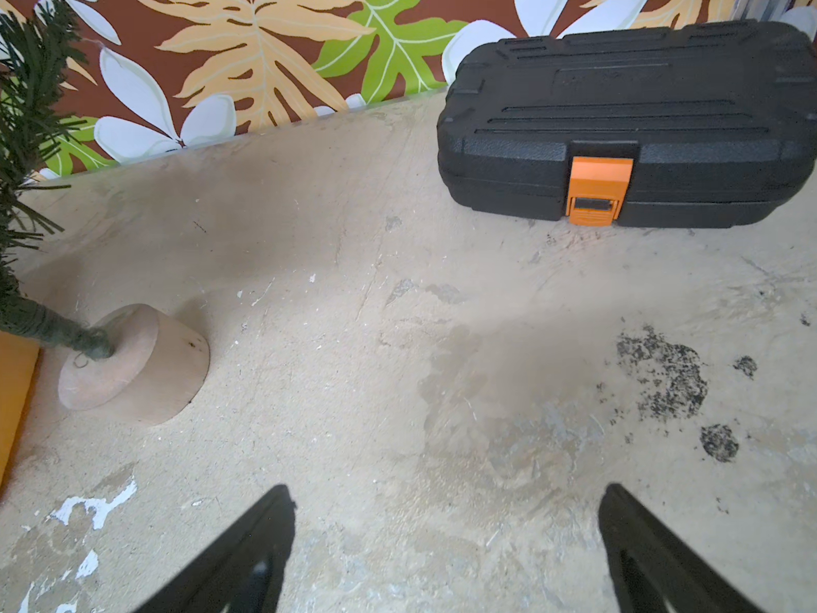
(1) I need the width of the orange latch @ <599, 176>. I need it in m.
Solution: 0.037 metres
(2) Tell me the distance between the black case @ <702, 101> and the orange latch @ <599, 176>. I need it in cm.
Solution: 7.5 centimetres
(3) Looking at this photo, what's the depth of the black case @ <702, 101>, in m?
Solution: 0.220 metres
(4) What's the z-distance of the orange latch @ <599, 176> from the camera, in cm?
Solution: 22.9 centimetres
